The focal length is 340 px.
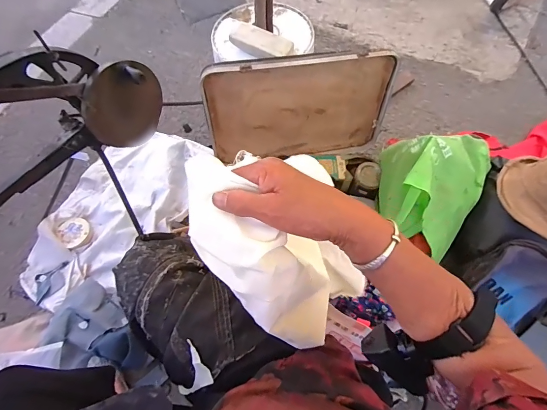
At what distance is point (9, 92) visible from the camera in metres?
0.540

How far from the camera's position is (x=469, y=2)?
5.546ft

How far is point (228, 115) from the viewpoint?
36.36 inches

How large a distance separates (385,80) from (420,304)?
2.465 ft

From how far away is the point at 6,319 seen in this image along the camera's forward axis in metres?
1.112

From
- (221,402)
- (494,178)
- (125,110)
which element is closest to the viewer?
(221,402)

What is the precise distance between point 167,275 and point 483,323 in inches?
15.39

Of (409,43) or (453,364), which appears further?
(409,43)

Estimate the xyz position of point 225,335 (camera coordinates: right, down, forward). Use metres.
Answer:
(-0.067, 0.182, 0.473)

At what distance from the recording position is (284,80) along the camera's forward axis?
851mm

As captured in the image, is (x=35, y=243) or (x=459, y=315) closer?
(x=459, y=315)

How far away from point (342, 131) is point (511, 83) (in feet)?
2.717

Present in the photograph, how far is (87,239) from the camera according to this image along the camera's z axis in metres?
1.149

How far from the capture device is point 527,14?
1.580m

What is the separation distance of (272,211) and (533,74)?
158.7cm

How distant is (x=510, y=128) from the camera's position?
4.040ft

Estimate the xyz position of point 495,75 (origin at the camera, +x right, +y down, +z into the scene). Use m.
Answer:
(0.890, -0.518, 1.363)

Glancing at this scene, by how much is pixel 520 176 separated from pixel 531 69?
834 millimetres

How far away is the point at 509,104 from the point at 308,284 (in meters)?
1.341

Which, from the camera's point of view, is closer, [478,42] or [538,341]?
[538,341]

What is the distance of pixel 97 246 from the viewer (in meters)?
1.105

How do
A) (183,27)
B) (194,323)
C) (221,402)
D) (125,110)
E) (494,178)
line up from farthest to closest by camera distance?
1. (183,27)
2. (494,178)
3. (125,110)
4. (194,323)
5. (221,402)

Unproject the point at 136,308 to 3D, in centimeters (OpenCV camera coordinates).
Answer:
(-20.2, 15.3, 49.8)
